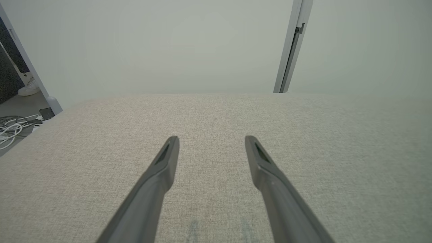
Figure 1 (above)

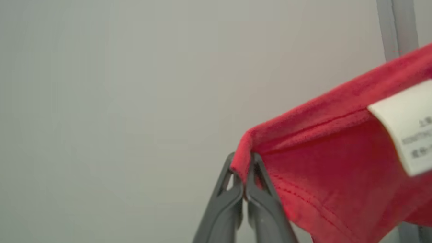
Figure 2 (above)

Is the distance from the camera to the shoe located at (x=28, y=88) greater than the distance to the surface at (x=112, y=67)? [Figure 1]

yes

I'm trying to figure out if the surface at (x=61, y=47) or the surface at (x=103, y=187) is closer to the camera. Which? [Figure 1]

the surface at (x=103, y=187)

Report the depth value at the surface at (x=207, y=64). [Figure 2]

0.409 metres

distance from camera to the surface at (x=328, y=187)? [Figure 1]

0.185 metres

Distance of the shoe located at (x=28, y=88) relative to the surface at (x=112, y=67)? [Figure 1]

1.120 metres

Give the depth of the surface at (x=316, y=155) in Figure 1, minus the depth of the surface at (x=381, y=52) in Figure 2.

-0.157 metres

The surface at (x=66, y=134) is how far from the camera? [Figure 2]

0.429 metres

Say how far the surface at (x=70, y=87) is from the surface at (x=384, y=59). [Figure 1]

1.247 metres

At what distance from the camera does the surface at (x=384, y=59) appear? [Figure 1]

0.609 metres

